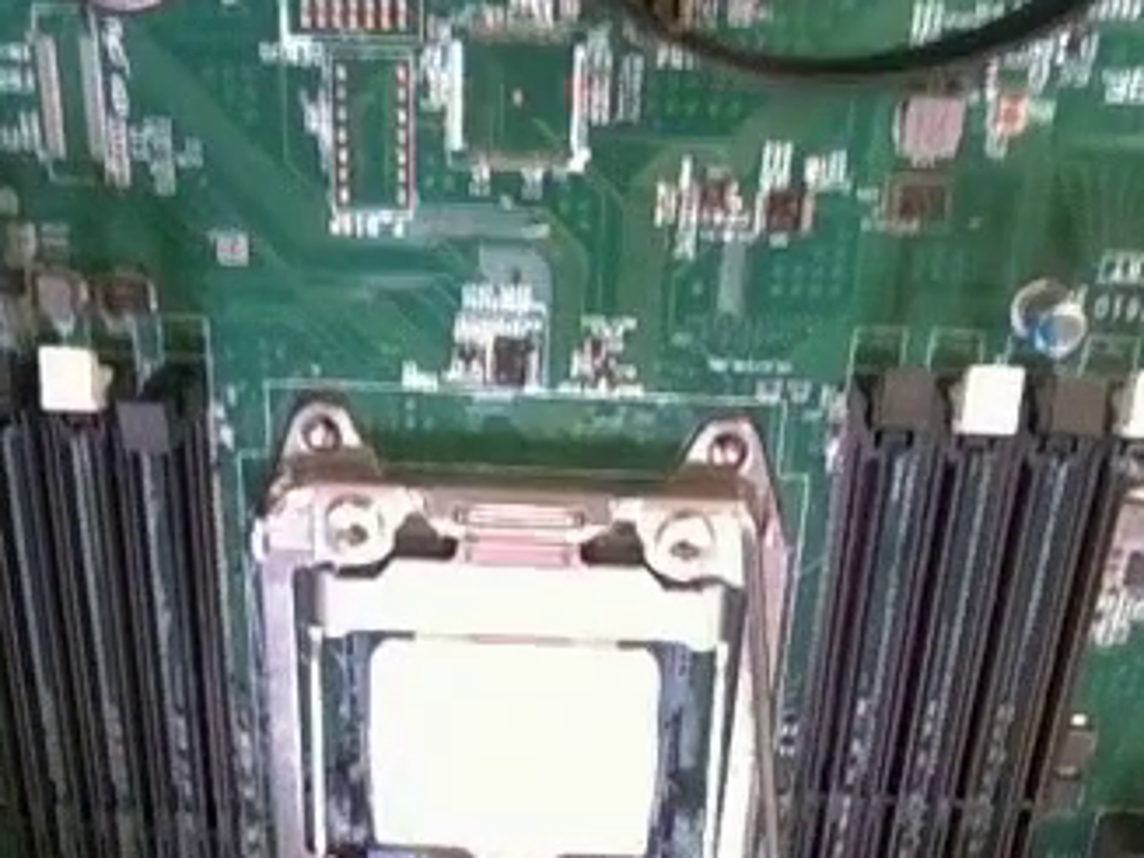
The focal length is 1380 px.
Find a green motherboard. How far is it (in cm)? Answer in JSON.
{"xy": [512, 113], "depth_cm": 17.5}
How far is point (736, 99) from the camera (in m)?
0.172
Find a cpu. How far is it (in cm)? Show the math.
Position in the image: (509, 740)
Opposite edges: (368, 747), (654, 757)
Size in the image = √((654 - 368)² + (757 - 747)²) = 286 px
Physical size ≈ 4.3 cm
Distance = focal length · physical size / size in the image = 1380 · 4.3 / 286 = 20.7 cm
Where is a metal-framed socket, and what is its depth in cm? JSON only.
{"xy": [309, 614], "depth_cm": 20.2}
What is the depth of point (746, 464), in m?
0.192
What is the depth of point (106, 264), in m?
0.187
